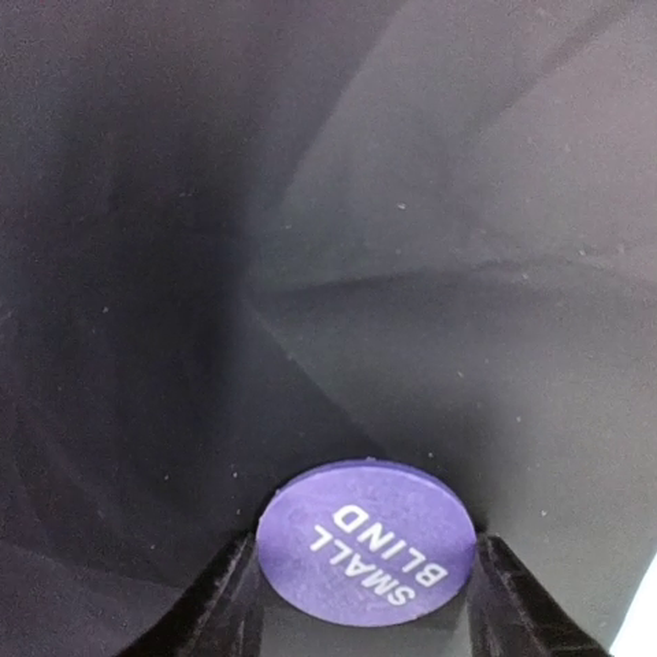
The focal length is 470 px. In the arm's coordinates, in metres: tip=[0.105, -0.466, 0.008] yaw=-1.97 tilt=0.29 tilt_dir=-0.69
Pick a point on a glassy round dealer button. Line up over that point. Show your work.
Glassy round dealer button: at (366, 541)
Where the gripper would land: (366, 558)
Error right in the picture ≈ 0.000 m
Error up in the picture ≈ 0.009 m
Picture right, in the arm's axes = (cos(yaw), sin(yaw)) = (cos(-1.97), sin(-1.97)) = (-0.389, -0.921)
Picture up, in the arm's axes = (-sin(yaw), cos(yaw)) = (0.921, -0.389)
Move = error right × picture right + error up × picture up = 0.000 × (-0.389, -0.921) + 0.009 × (0.921, -0.389) = (0.008, -0.004) m
Goal = tip + move = (0.105, -0.466) + (0.008, -0.004) = (0.113, -0.470) m
Distance to move = √(0.008² + (-0.004)²) = 0.009 m
Lined up to begin with (within 0.02 m)? 0.009 < 0.02, so yes
